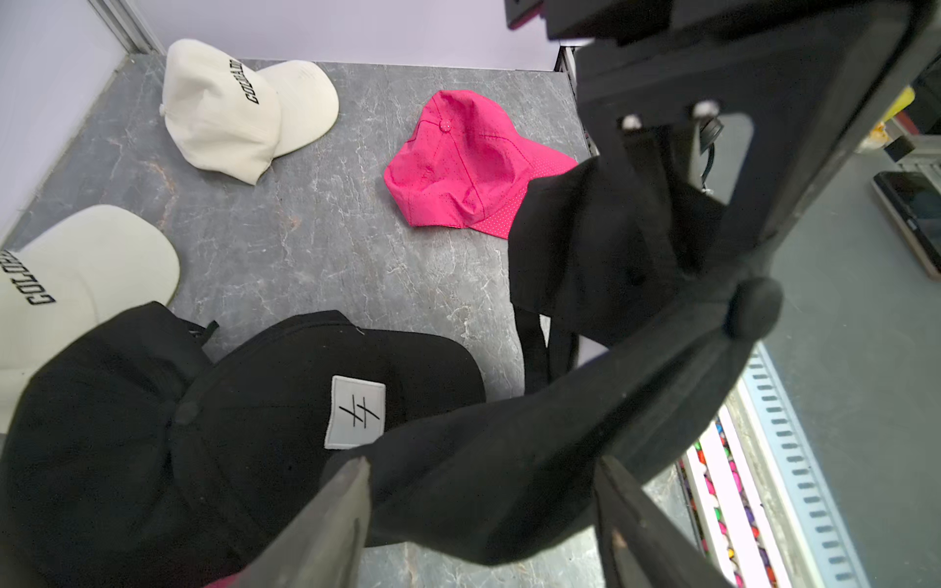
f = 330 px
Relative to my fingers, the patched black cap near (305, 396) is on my left.
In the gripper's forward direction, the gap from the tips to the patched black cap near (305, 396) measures 12 centimeters.
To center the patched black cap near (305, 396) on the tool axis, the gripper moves 12 centimeters to the left and 8 centimeters down.
